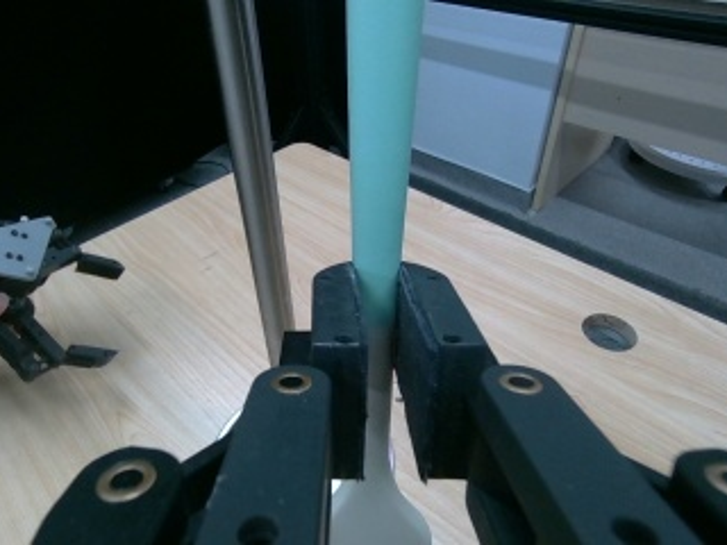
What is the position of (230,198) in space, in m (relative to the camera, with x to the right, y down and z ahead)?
(-0.190, -0.105, 0.693)

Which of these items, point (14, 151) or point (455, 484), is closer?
point (455, 484)

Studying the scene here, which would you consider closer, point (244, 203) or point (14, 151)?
point (244, 203)

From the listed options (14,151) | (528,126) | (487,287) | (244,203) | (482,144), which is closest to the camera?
(244,203)

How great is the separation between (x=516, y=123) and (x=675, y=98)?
1.412 ft

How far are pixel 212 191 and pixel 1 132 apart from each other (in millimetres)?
959

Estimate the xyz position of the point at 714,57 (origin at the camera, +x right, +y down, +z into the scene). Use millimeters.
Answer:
(832, -511, 1220)

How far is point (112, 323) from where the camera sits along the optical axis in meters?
0.513

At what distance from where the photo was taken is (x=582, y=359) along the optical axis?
0.475 meters

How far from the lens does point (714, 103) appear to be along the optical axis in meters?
1.261

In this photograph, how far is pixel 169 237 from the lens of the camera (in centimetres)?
62.8

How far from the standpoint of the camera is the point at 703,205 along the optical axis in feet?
5.685

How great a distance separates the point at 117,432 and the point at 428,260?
37.2 cm

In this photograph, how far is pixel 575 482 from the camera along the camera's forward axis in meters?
0.053

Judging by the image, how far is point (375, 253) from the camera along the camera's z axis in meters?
0.092

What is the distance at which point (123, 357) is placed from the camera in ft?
1.568

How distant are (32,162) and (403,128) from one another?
1.615 m

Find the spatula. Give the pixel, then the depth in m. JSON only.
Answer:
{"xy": [380, 146], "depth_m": 0.081}
